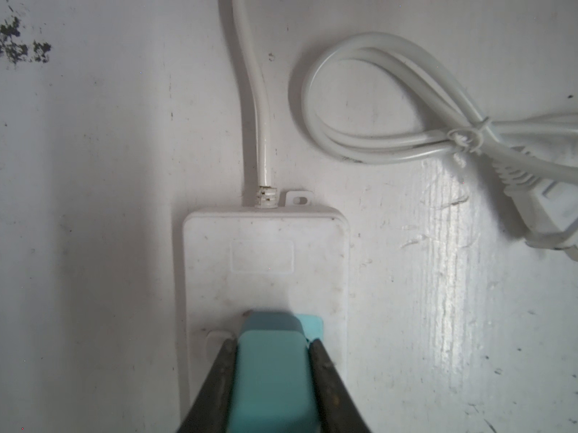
If I'm looking through this camera, how far away is the surface at (522,112)? Measure in centimeters. A rough figure will do. Don't use digits. Answer: thirteen centimetres
Range to the surface at (52,24)? Measure in centimeters. A rough figure will do. Don't use digits. Answer: thirteen centimetres
Need depth of the surface at (67,86) from the camera. Measure in centimeters. A rough figure will do. Don't use digits. Answer: fourteen centimetres
depth of the surface at (187,395) relative to the surface at (209,72), how much more
Measure in centimeters. A rough figure will do. Don't use digits. Answer: two centimetres
